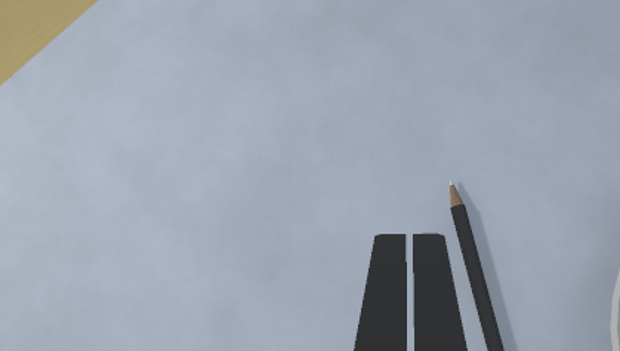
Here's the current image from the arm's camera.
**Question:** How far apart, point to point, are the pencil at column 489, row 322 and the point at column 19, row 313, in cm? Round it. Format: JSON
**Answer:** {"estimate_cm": 24}

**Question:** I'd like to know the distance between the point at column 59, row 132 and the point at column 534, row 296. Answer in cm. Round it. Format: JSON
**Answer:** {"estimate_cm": 27}

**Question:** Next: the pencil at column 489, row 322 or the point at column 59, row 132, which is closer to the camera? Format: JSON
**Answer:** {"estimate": "pencil at column 489, row 322"}

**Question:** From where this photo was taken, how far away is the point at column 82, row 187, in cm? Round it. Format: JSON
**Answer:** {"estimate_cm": 41}

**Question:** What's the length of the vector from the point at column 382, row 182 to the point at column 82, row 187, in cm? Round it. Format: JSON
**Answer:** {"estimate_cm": 16}

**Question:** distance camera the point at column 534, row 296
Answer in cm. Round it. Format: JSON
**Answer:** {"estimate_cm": 36}

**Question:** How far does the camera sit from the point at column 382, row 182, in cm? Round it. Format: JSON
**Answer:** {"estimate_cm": 38}

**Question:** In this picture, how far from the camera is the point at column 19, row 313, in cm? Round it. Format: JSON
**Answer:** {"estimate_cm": 40}

